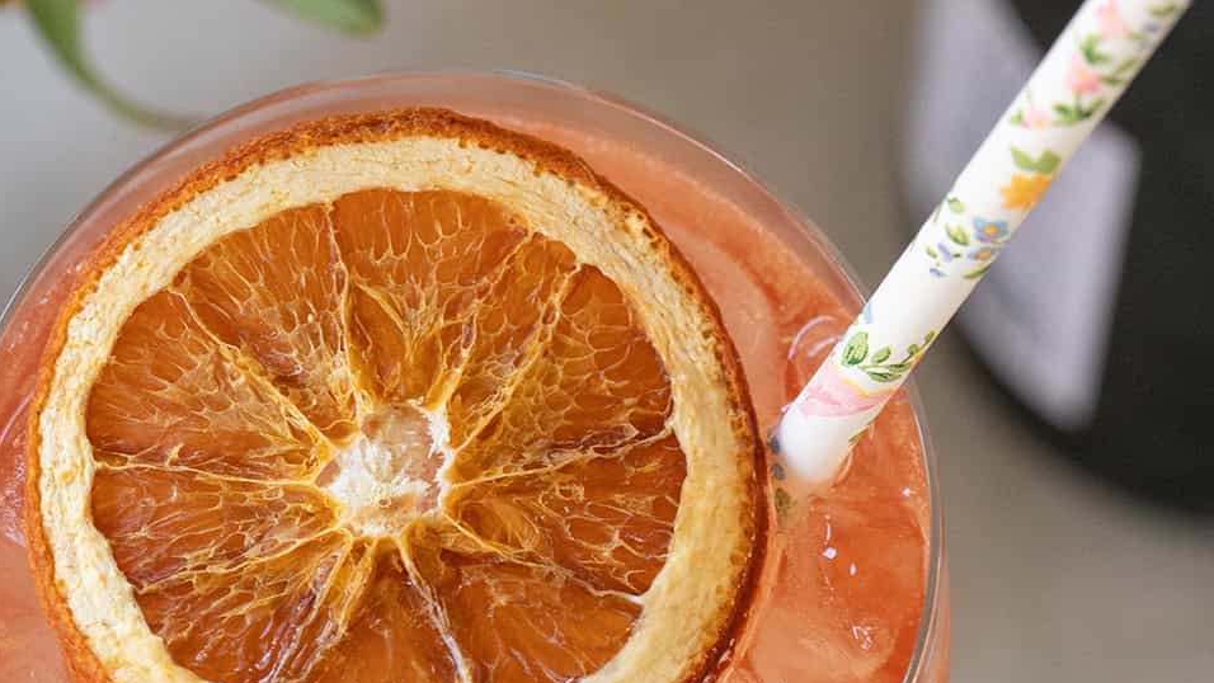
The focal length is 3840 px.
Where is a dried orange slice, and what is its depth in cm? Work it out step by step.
Position in the image: (393, 474)
Edges: (36, 411), (762, 535)
Apparent size = √((762 − 36)² + (535 − 411)²) = 737 px
True size ≈ 6.1 cm
Distance from the camera = focal length × true size ÷ apparent size = 3840 × 6.1 ÷ 737 = 31.8 cm
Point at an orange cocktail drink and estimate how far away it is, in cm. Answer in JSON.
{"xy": [495, 625], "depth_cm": 31.5}
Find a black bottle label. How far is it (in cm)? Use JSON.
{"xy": [1062, 231], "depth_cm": 44.1}
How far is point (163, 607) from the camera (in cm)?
31.3
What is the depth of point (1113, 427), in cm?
46.9
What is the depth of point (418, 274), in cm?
32.4
